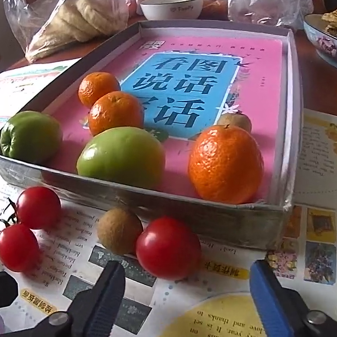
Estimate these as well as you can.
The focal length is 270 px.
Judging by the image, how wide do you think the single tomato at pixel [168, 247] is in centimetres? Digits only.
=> 3.3
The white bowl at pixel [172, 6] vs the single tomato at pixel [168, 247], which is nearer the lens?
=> single tomato
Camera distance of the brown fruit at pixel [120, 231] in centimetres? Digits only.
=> 13.3
